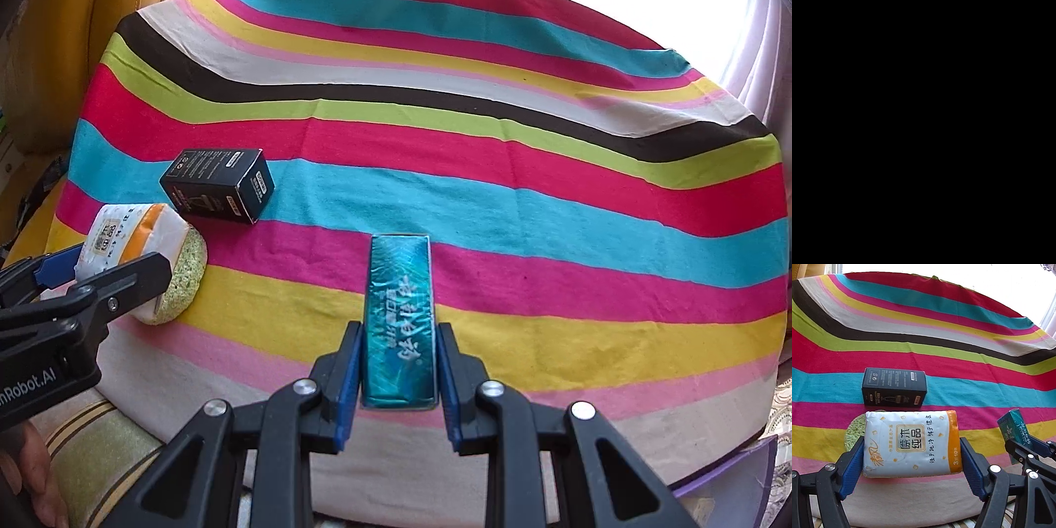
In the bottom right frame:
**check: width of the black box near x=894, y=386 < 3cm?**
No

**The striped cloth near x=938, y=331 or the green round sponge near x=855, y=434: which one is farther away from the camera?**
striped cloth

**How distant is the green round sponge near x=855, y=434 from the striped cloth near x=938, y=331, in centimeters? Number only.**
35.5

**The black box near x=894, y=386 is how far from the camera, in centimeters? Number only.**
17.7

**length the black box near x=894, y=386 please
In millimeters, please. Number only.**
81

